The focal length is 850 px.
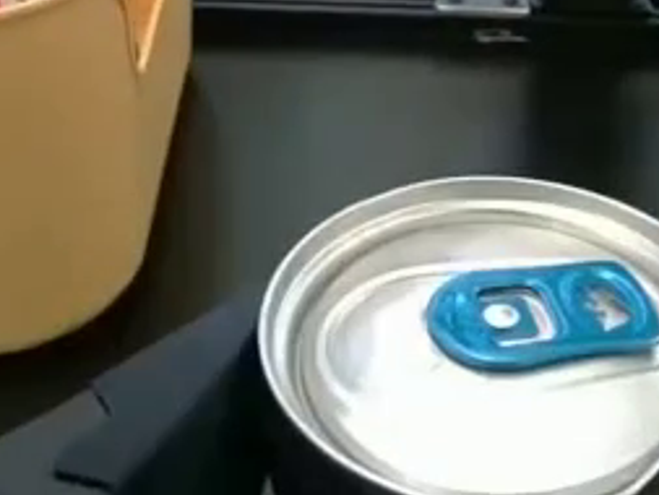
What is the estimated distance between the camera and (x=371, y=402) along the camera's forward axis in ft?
0.27

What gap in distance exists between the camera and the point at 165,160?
344mm

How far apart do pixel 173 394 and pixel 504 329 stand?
0.03 metres

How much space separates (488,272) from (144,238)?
0.723 ft

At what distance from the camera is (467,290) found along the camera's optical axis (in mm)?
90

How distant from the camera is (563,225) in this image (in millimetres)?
98

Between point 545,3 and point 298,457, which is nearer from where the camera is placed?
point 298,457

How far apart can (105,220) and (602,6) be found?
29.5cm

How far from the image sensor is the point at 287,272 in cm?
9.5

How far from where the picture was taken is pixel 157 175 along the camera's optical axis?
0.33m

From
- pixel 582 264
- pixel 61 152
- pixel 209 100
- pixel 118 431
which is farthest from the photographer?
pixel 209 100

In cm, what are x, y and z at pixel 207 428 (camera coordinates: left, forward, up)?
(1.1, 8.0, -1.6)

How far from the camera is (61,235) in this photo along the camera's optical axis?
0.25 meters

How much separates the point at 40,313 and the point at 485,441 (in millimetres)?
211

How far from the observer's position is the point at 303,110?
15.49 inches

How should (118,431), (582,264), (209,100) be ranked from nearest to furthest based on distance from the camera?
(118,431) < (582,264) < (209,100)

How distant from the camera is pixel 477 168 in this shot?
350 millimetres

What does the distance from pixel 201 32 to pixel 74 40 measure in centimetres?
25.3

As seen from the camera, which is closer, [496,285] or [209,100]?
[496,285]

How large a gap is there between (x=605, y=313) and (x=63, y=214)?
0.630 feet

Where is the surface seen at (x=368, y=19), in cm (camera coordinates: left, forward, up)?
(-2.2, 45.5, 12.5)

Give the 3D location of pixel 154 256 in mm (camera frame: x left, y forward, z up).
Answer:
(63, 316, -3)
